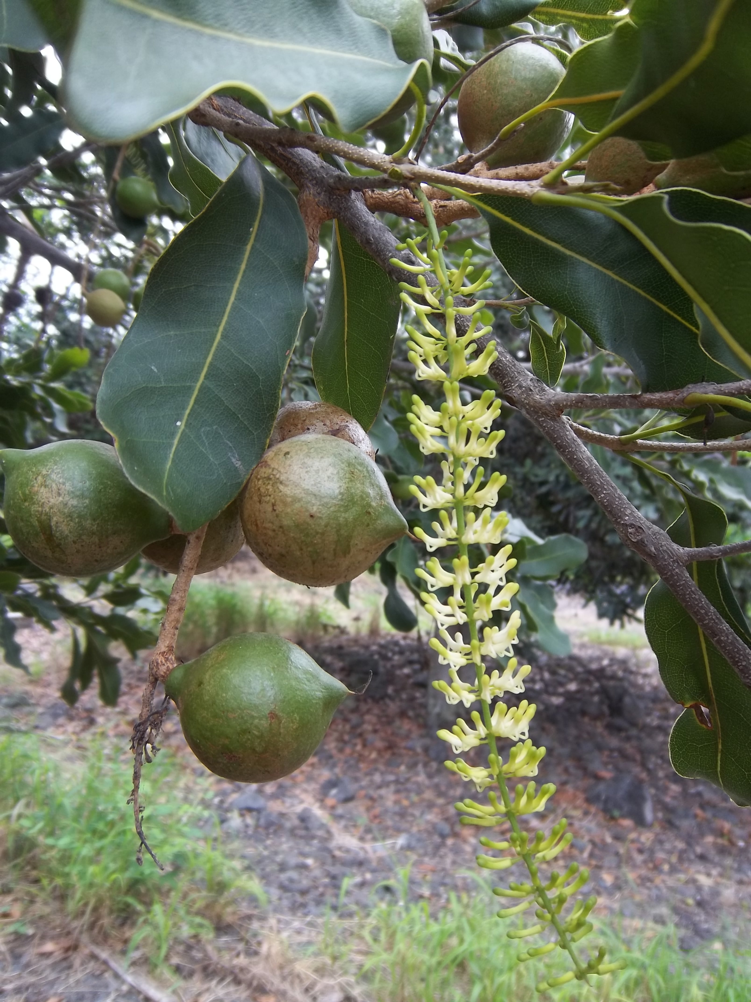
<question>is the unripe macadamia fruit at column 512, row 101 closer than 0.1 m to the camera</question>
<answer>no</answer>
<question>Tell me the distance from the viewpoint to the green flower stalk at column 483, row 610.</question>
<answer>0.180 m</answer>
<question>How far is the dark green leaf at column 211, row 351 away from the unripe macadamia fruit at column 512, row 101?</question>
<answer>0.099 m</answer>
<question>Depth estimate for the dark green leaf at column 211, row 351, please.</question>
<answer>0.216 m</answer>
